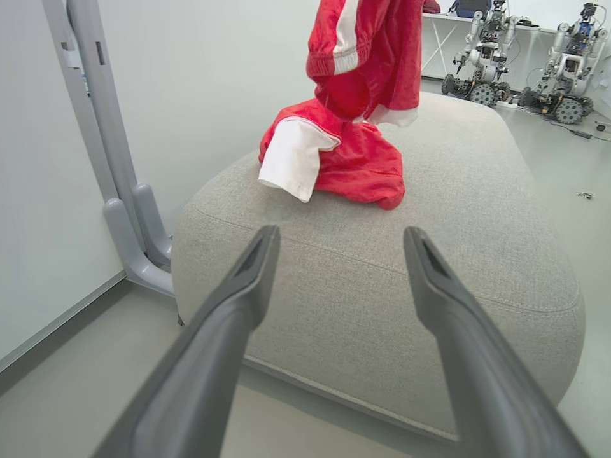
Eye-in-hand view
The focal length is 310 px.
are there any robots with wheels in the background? yes, there are
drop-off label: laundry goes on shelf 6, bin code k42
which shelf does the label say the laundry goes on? the label says it goes on shelf 6.
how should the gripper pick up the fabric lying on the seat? pinch a loose fold and lift gently
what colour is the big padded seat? grey-beige
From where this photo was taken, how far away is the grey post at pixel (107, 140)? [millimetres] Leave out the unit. 580
